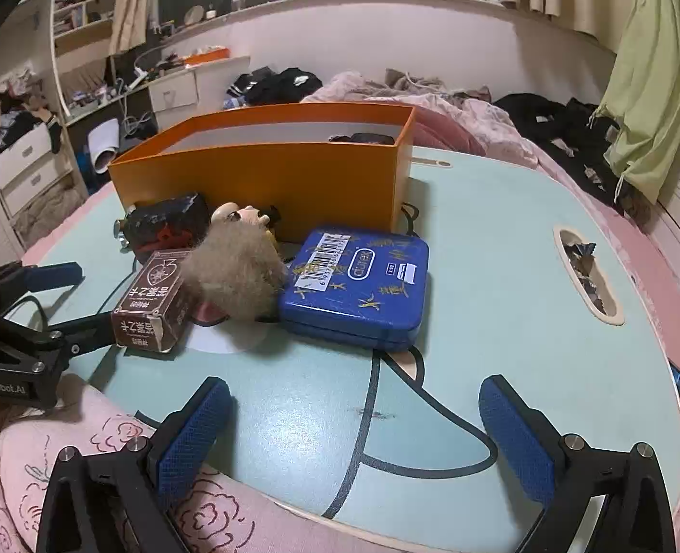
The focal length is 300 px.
### Could you estimate how far the blue tin at x=359, y=284 is from the camera, in centimeters?
That's 12.8 centimeters.

### For this image, is the surface at x=183, y=116 less than 66 centimeters away from the camera? Write 1 for yes and 0 for no.
0

### From the camera, how far is the surface at x=224, y=491, in centimeters?
It's about 7.5 centimeters away.

